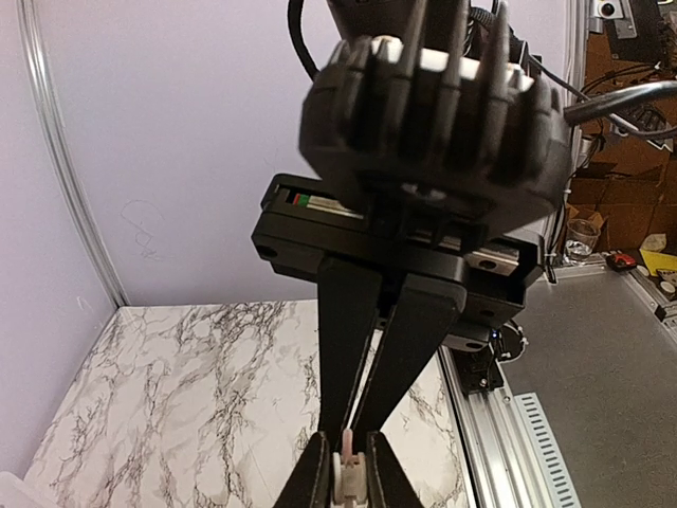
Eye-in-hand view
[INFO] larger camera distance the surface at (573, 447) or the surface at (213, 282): the surface at (213, 282)
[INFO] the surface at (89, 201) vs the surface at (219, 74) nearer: the surface at (219, 74)
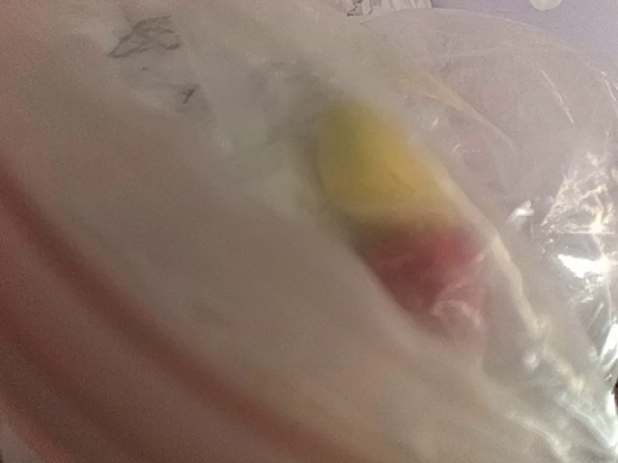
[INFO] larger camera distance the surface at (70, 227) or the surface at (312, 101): the surface at (312, 101)
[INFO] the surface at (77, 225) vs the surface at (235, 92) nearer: the surface at (77, 225)
